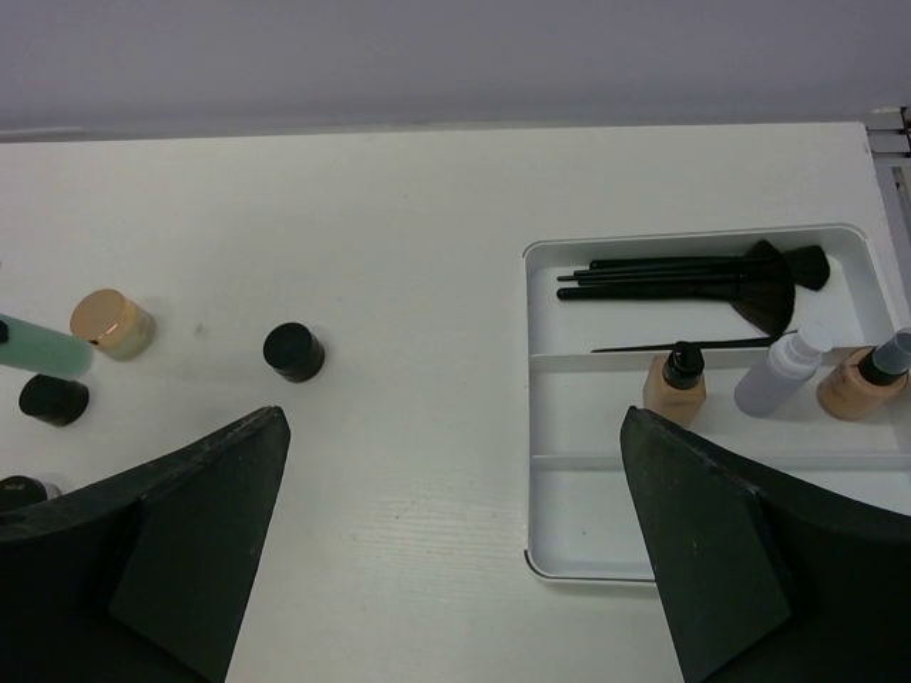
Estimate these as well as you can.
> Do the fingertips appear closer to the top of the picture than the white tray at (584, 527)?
Yep
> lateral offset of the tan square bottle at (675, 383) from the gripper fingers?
14.4 centimetres to the right
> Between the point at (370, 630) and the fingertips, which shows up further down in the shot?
The point at (370, 630)
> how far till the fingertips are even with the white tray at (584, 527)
8.0 centimetres
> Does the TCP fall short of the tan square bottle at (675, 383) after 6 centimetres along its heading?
Yep
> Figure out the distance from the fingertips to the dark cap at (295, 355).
35.2 centimetres
